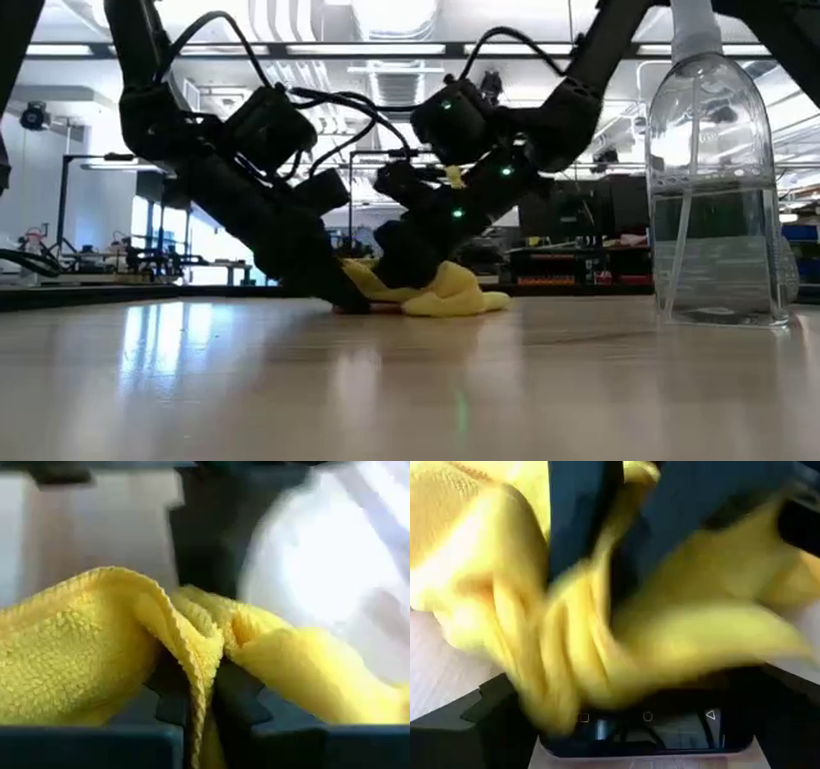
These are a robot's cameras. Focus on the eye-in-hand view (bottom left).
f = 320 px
Of the two, the surface at (x=385, y=512) and the surface at (x=293, y=705), which one is farther back?
(a) the surface at (x=293, y=705)
(b) the surface at (x=385, y=512)
Answer:
b
Camera distance of the cloth at (x=191, y=641)?
(a) 83 mm
(b) 138 mm
Answer:
a
I need the actual distance from the cloth at (x=191, y=641) to the surface at (x=293, y=705), not the on-screen one.
Answer:
28 mm
If I'm looking through this camera, how far away is the surface at (x=331, y=676)?
(a) 86 mm
(b) 158 mm
(c) 47 mm
(d) 289 mm
Answer:
a
Tell me which of the surface at (x=191, y=765) and the surface at (x=378, y=598) is more distant from the lens.
(a) the surface at (x=378, y=598)
(b) the surface at (x=191, y=765)
Answer:
a
How far away does the surface at (x=103, y=702) sit from the point where this was shot?
(a) 163 mm
(b) 87 mm
Answer:
b
Is the surface at (x=331, y=575) more distant from the camera than 90 mm?
(a) No
(b) Yes
Answer:
b
How long would a straight line from the surface at (x=378, y=598) to the surface at (x=103, y=702) be?
(a) 94 mm
(b) 201 mm
(c) 137 mm
(d) 64 mm
Answer:
c
